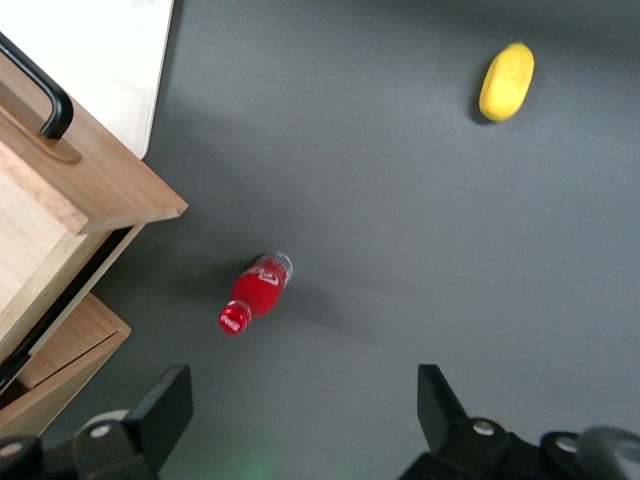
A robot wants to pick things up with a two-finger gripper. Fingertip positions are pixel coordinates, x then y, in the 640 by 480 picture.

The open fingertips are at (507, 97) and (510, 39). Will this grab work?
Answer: No

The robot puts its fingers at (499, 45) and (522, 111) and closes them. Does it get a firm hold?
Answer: Yes

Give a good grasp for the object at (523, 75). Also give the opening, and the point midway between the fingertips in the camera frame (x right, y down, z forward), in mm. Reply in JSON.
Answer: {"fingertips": [[501, 45], [509, 122]], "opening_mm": 90, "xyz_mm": [221, -190, 466]}

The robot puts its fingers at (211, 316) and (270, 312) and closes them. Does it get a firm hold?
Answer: Yes

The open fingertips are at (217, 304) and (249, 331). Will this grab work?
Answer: Yes

